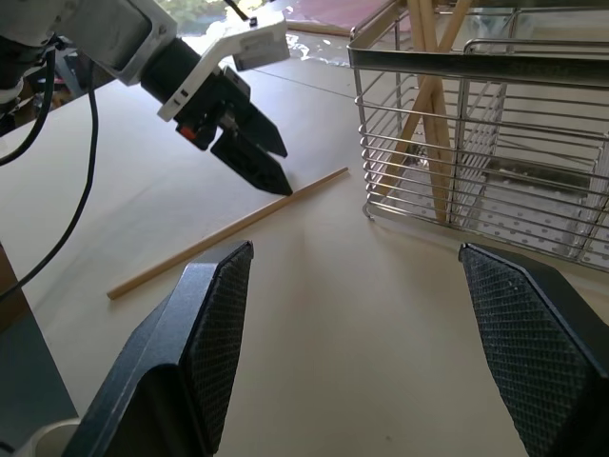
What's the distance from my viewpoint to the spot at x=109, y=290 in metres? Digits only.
0.308
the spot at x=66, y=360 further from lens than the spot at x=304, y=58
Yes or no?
No
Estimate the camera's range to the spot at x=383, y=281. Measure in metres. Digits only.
0.269
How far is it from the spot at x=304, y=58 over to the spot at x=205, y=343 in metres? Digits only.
0.585
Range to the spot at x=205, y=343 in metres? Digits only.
0.064
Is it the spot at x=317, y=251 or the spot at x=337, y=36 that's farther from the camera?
spot at x=337, y=36
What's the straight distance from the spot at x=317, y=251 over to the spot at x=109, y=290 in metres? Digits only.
0.174
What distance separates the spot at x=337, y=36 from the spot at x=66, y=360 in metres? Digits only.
0.578
